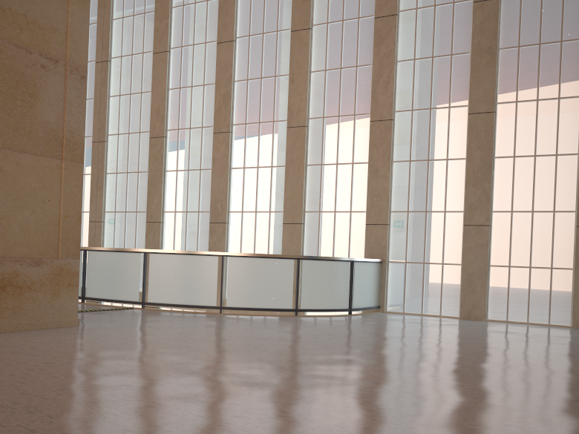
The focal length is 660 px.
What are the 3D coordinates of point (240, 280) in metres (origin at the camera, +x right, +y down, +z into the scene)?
(-1.39, 1.83, 18.67)

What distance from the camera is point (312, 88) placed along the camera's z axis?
78.6ft

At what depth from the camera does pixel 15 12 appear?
12909 millimetres

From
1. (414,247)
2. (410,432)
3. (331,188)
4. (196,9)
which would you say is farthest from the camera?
(196,9)

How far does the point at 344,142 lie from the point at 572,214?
25.7 feet

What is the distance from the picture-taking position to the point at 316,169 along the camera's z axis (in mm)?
23640

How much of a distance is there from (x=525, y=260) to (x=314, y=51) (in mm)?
10448

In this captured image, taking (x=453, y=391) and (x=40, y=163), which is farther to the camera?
(x=40, y=163)

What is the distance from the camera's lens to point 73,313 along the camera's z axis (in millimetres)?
13974

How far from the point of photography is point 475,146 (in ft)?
68.1

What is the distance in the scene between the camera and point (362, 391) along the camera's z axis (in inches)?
324

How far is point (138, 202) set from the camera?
27.7 metres

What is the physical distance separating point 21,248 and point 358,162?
12787mm

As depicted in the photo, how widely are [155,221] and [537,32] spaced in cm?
1569

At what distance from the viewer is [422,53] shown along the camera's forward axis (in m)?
22.0

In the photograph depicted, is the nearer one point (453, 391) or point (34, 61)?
point (453, 391)

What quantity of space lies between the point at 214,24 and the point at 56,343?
710 inches

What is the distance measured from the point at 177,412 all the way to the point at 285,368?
10.7ft

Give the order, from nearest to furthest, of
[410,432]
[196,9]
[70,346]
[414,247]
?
[410,432] → [70,346] → [414,247] → [196,9]

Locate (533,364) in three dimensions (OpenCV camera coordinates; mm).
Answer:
(4202, 2545, 11222)

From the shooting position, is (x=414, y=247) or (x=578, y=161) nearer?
(x=578, y=161)

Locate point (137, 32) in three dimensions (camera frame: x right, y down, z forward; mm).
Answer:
(-6448, -7819, 28419)

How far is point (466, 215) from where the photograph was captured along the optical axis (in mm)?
20708
